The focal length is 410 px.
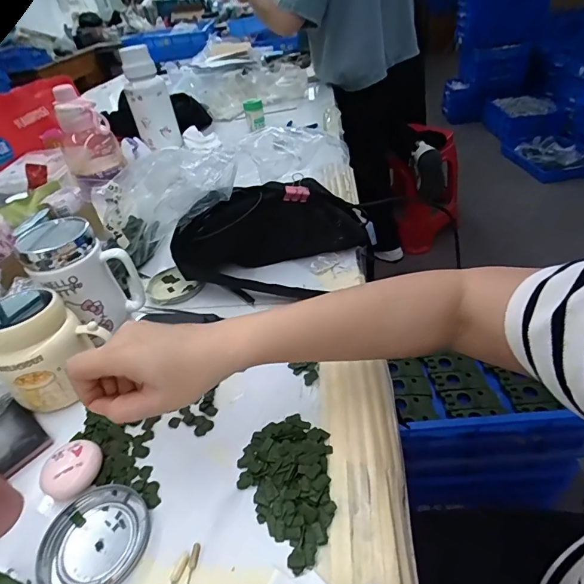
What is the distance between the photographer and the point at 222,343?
1.022 feet

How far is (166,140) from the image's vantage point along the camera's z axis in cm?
103.7

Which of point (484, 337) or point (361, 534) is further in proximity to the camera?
point (484, 337)

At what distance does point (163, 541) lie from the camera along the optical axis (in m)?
0.31

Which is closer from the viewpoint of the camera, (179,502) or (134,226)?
(179,502)

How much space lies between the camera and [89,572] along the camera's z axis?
0.30m

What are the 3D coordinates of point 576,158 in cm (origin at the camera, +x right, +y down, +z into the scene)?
(164.6, -77.2, 235.0)

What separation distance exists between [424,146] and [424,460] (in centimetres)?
126.8

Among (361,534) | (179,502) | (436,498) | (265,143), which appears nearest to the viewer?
(361,534)

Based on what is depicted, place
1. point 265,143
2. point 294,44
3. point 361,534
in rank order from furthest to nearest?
point 294,44
point 265,143
point 361,534

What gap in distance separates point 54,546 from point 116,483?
57mm

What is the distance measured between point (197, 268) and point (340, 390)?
0.872 ft

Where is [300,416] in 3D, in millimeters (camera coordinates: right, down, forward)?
(8, 116, 380)

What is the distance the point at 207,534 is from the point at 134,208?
1.733ft

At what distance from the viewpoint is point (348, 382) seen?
1.275ft

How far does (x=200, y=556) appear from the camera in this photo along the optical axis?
29.6 centimetres

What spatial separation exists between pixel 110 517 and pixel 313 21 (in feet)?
4.19

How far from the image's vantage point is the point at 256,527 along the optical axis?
1.009 ft

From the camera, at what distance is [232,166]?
455 mm

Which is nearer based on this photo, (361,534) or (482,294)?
(361,534)

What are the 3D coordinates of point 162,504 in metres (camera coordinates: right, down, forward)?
(-0.105, 0.172, 0.330)

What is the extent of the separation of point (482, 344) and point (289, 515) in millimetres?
205

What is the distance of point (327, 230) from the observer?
54.4 centimetres
